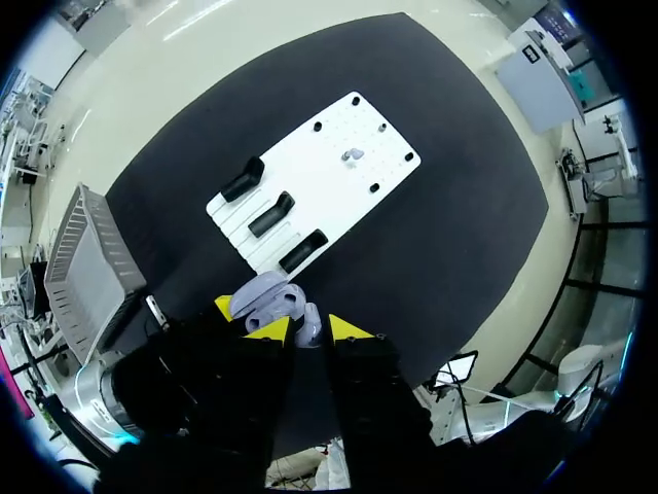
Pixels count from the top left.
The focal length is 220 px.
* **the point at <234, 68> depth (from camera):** 28.5 cm
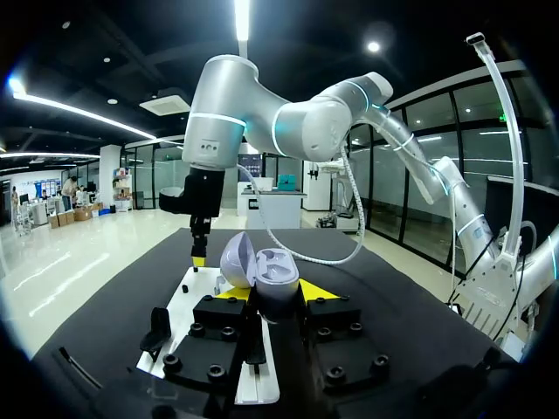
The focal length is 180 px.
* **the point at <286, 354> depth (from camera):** 17.0 cm
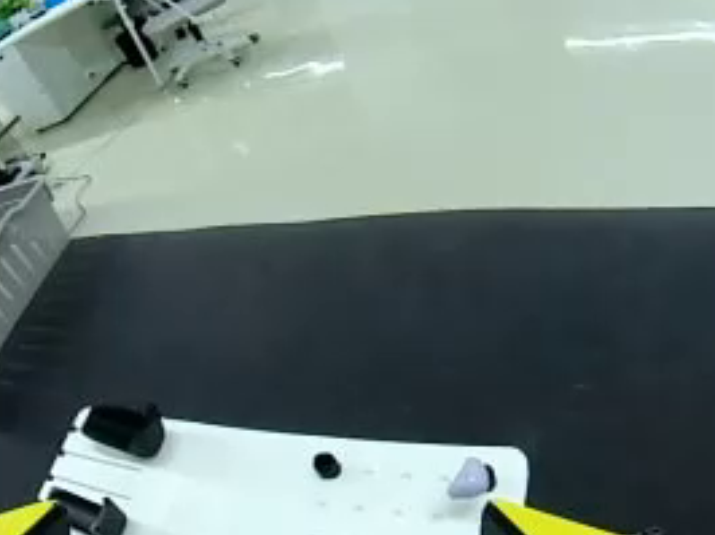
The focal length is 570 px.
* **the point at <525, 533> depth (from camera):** 9.4 cm
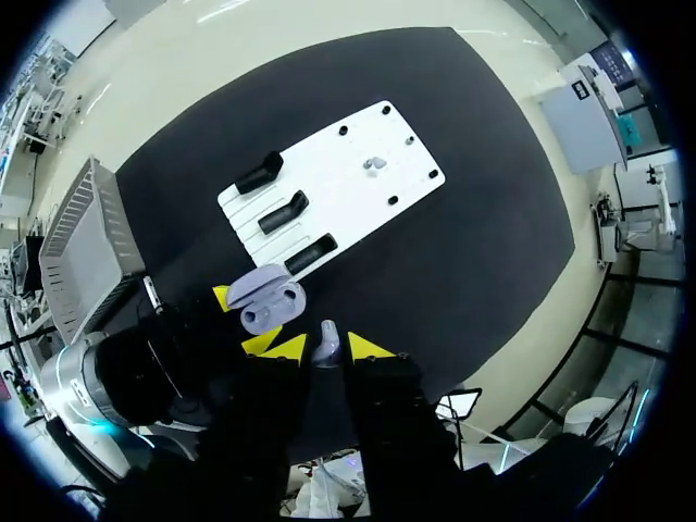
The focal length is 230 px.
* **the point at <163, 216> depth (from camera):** 28.0 cm
